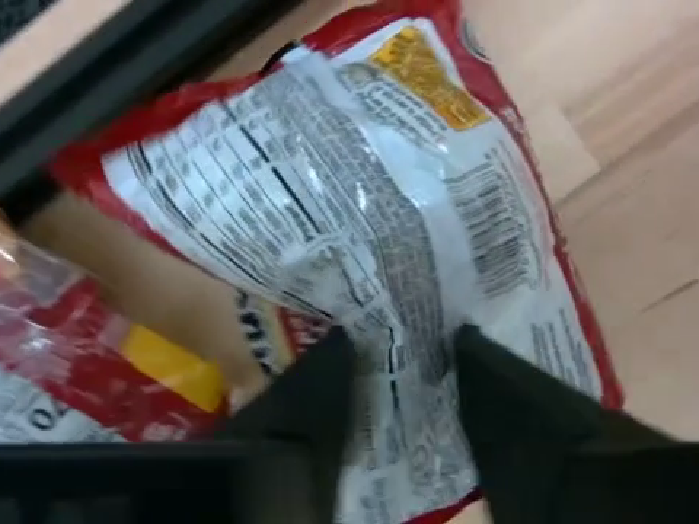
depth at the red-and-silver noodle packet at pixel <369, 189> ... 3.8 inches
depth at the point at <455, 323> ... 4.1 inches
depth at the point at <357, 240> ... 3.8 inches
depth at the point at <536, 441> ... 2.6 inches
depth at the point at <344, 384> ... 3.4 inches
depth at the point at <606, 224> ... 5.5 inches
